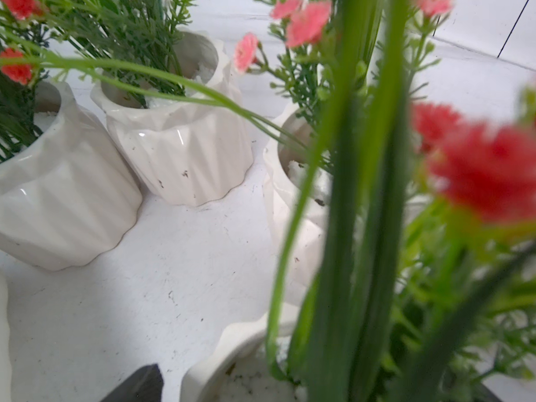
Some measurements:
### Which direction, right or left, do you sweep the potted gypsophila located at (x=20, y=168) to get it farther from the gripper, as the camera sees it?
Left

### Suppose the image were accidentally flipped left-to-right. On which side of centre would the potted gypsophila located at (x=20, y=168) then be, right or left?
Right

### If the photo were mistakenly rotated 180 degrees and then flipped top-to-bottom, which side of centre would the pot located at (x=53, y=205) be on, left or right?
Right

